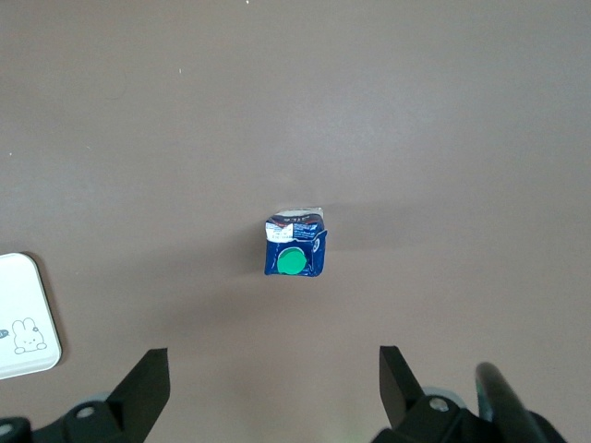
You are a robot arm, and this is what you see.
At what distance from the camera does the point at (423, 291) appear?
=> The distance between the camera and the point at (423, 291) comes out to 63.7 centimeters.
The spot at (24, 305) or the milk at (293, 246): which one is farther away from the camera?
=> Between the spot at (24, 305) and the milk at (293, 246), the object deeper in the scene is the spot at (24, 305).
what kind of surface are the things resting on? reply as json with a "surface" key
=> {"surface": "plain smooth greyish-beige surface"}
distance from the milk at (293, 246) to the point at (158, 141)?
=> The milk at (293, 246) and the point at (158, 141) sit about 33.9 centimeters from each other.
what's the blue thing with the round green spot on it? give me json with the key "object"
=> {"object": "small blue carton with a green cap"}
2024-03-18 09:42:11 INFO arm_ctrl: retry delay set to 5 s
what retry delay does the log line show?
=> the retry delay is set to 5 s.
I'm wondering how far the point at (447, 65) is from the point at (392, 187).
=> The point at (392, 187) and the point at (447, 65) are 21.9 centimeters apart.
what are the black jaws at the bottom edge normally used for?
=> gripping and picking things up
